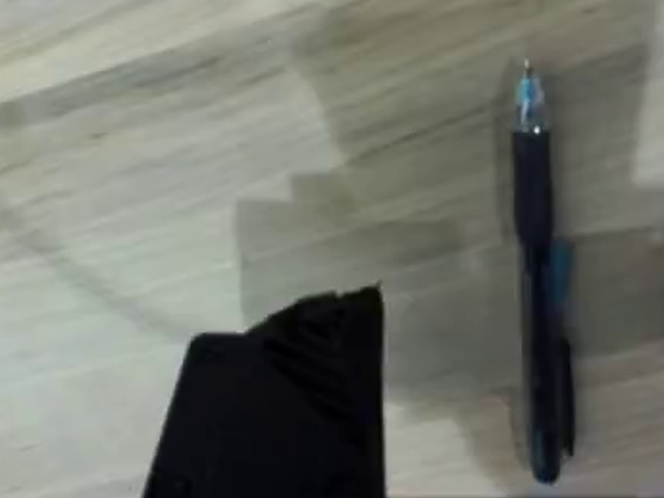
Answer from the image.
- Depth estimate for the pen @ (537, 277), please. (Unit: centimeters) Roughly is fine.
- Approx. 21 cm
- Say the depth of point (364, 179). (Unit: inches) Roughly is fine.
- Approx. 8 in
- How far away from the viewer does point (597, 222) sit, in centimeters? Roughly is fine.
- Approx. 21 cm
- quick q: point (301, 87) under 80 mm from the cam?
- No
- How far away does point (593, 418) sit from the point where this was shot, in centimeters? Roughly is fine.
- Approx. 24 cm
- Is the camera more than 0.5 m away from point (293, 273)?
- No
